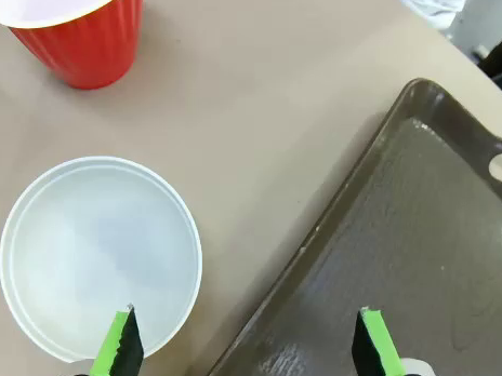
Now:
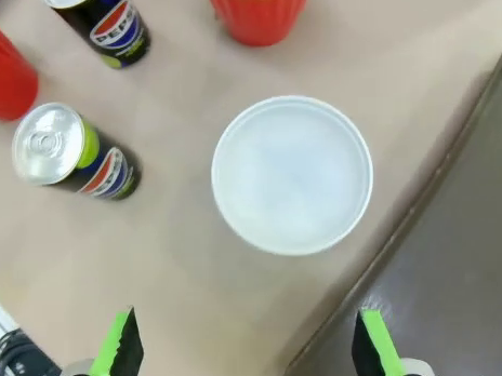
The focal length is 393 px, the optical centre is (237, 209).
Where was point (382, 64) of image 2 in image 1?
[241, 108]
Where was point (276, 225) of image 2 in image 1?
[96, 317]
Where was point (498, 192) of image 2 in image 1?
[395, 265]
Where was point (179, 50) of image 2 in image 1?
[2, 97]
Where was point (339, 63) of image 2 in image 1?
[184, 108]
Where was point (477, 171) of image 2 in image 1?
[366, 240]
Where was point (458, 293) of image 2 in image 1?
out of view
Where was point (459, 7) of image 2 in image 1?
[350, 34]
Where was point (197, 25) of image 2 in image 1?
[25, 66]
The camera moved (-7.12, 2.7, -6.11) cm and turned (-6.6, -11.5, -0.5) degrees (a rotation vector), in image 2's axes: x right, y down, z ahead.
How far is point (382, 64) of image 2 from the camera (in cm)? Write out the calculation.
Same point in image 1: (241, 108)
Lens distortion: too large to triangulate
Depth ≈ 31.4 cm
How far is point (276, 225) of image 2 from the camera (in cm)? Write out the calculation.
Same point in image 1: (96, 317)
Lens distortion: too large to triangulate
Depth ≈ 31.0 cm
